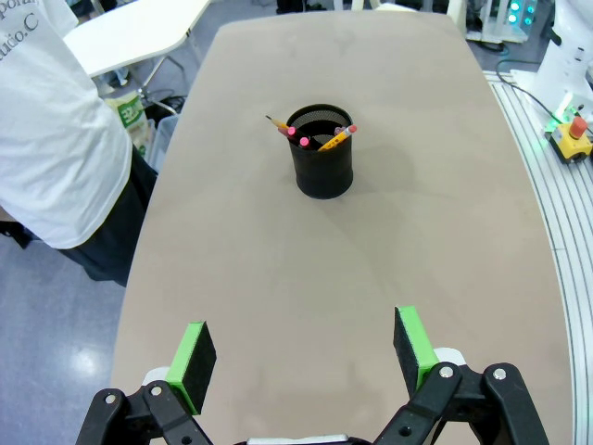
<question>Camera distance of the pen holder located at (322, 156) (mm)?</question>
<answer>388</answer>
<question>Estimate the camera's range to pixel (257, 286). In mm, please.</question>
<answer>417</answer>
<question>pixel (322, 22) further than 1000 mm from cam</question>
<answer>No</answer>
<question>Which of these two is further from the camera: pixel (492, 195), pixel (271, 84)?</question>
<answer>pixel (271, 84)</answer>
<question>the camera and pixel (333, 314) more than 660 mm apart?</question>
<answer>No</answer>
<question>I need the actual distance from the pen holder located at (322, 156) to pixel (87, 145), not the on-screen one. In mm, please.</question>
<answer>438</answer>
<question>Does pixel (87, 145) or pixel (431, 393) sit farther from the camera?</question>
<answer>pixel (87, 145)</answer>
